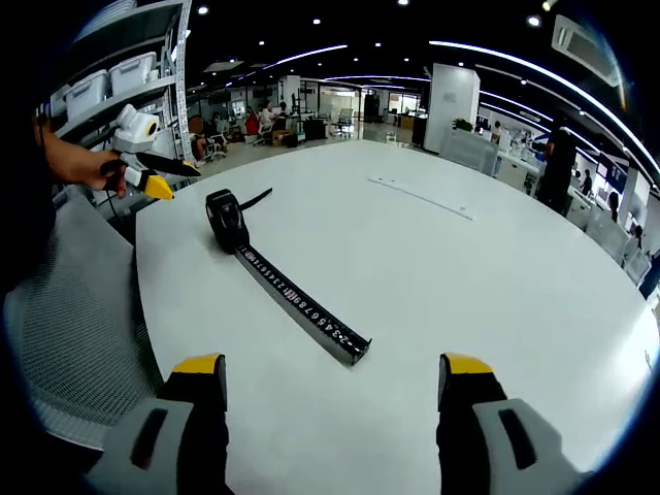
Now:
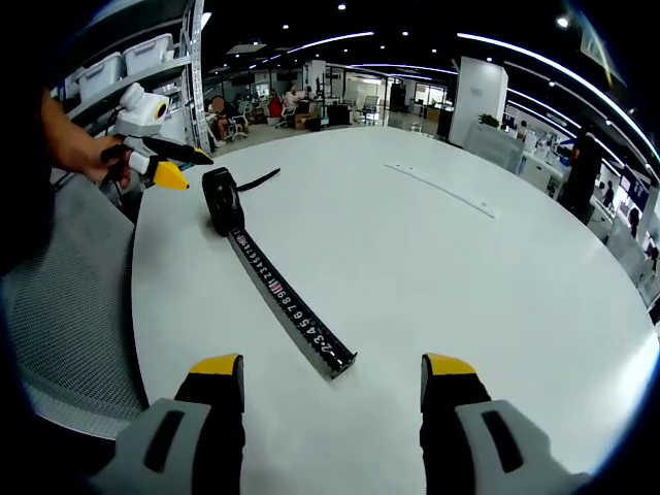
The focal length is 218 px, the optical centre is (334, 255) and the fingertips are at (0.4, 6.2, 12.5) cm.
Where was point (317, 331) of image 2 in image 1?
[333, 327]
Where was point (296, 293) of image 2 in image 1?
[310, 298]
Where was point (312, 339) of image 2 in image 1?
[331, 334]
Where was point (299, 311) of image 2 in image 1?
[315, 313]
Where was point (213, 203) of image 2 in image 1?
[220, 223]
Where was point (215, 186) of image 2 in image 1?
[220, 207]
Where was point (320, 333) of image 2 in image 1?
[337, 328]
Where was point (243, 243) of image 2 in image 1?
[252, 259]
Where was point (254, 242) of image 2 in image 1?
[262, 257]
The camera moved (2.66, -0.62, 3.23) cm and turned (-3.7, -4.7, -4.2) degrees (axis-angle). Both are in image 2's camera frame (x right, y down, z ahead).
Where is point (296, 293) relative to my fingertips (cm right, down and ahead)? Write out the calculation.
Same point in image 1: (310, 298)
Lens distortion: small
With the camera's turn undone = (310, 298) rotated by (3.7, 4.7, 4.2) degrees = (326, 282)
Parallax in x = 326 - 296 = 30 px
Pixels from centre = 326 - 334 = -8 px
Depth = (focal length × move right - pixels from centre × move ahead) / parallax = (218 × 2.66 - (-8) × 3.23) / 30 = (579.88 - (-25.84)) / 30 = 605.72 / 30 = 20.2 cm
Right of the camera = (x - centre x) × depth / focal length = (296 - 334) × 20.2 / 218 = -3.5 cm
Down from the camera = (y - centre y) × depth / focal length = (293 - 255) × 20.2 / 218 = 3.5 cm
From the fingertips = (right, down, depth) - fingertips = (-3.5, 3.5, 20.2) - (0.4, 6.2, 12.5) = (-3.9, -2.7, 7.7) cm
Between the fingers? no
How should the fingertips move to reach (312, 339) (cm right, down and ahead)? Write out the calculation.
Same point in image 1: (331, 334)
Lens distortion: small
With the camera's turn undone = (331, 334) rotated by (3.7, 4.7, 4.2) degrees = (344, 319)
Parallax in x = 344 - 312 = 32 px
Pixels from centre = 344 - 334 = 10 px
Depth = (focal length × move right - pixels from centre × move ahead) / parallax = (218 × 2.66 - 10 × 3.23) / 32 = (579.88 - 32.3) / 32 = 547.58 / 32 = 17.1 cm
Right of the camera ≈ -1.7 cm
Down from the camera ≈ 7.0 cm
From the fingertips = (right, down, depth) - fingertips = (-1.7, 7.0, 17.1) - (0.4, 6.2, 12.5) = (-2.1, 0.8, 4.6) cm
Between the fingers? no
